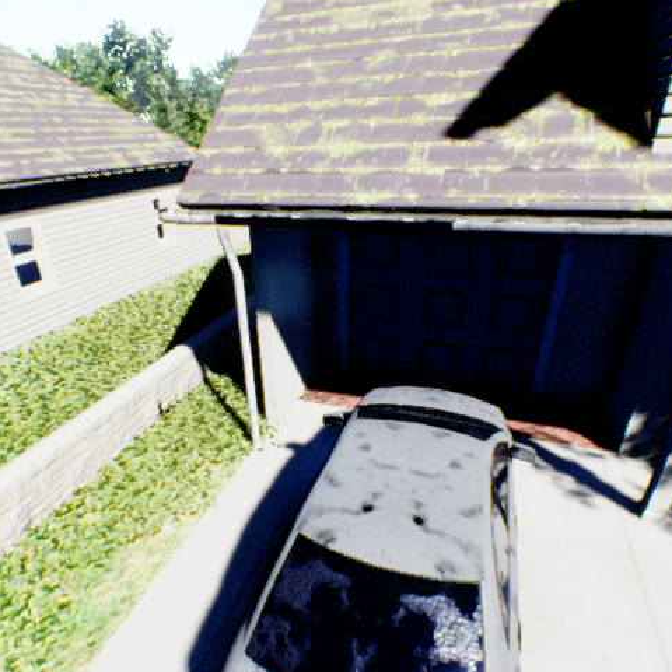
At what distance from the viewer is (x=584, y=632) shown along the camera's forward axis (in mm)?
4015

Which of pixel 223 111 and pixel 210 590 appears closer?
pixel 210 590

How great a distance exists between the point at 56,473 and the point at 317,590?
164 inches

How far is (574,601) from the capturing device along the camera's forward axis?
429cm

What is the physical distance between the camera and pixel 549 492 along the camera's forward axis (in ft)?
18.6

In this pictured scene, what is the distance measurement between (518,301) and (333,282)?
3012 mm

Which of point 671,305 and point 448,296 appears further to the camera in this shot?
point 448,296

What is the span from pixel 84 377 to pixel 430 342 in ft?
21.6

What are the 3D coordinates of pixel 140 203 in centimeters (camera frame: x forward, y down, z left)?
(1334, -389, 584)

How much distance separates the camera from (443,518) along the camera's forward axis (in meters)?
3.19

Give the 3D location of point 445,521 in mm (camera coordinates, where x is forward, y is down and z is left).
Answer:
(3168, 1338, -781)

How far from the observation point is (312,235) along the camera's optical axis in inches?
299

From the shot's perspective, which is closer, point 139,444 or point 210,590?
point 210,590

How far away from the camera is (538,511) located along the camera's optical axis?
5.36 meters

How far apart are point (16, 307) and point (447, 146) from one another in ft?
32.3

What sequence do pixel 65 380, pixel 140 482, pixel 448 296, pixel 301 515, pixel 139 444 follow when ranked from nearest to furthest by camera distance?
1. pixel 301 515
2. pixel 140 482
3. pixel 139 444
4. pixel 448 296
5. pixel 65 380

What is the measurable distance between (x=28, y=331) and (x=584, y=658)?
11.6m

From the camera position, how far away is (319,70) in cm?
572

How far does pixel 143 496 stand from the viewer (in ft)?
18.3

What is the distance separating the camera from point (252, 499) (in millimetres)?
5512

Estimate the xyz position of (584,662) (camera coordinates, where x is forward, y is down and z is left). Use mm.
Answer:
(3765, 2812, -2123)

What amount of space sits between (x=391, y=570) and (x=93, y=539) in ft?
12.8

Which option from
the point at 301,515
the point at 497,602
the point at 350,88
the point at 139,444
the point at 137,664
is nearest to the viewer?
the point at 497,602
